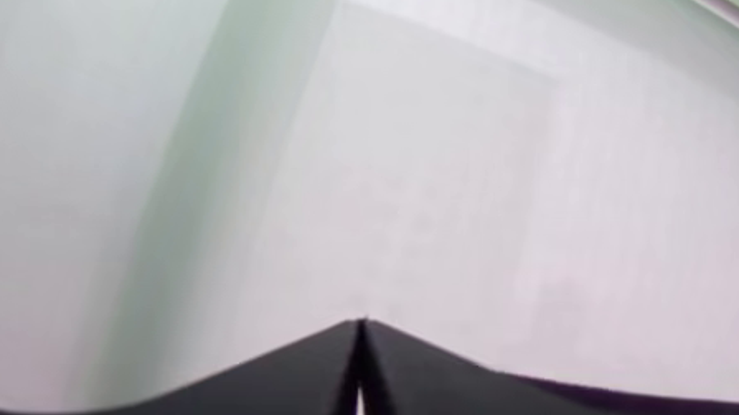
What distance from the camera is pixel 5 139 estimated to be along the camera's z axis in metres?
0.592

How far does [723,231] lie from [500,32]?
0.439 meters

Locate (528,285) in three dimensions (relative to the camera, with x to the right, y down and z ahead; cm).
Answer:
(19.4, 9.6, 67.1)

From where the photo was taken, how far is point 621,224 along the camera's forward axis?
69.6 centimetres

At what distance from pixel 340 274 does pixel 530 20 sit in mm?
413

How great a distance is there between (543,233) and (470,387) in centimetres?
64.8

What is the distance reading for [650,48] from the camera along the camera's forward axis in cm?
73.3

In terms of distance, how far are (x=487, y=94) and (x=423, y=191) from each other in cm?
14.9

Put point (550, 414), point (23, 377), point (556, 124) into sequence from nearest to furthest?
point (550, 414), point (23, 377), point (556, 124)

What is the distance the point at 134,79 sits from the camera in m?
0.625

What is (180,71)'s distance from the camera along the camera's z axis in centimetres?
63.4

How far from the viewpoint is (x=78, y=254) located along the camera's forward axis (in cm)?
59.6

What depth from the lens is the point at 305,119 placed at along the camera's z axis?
0.651 metres

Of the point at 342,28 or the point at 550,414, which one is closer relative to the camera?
the point at 550,414

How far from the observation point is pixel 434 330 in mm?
651

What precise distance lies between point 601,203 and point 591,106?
130 mm

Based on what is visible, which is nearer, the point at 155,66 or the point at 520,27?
the point at 155,66

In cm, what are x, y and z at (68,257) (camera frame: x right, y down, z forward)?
(-34.9, 6.1, 59.4)

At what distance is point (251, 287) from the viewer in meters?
0.627

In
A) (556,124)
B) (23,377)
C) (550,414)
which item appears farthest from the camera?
(556,124)

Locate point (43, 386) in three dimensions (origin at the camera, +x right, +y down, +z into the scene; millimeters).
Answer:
(-384, 216, 572)

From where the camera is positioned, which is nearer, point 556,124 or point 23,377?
point 23,377

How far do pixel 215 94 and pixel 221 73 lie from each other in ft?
0.090
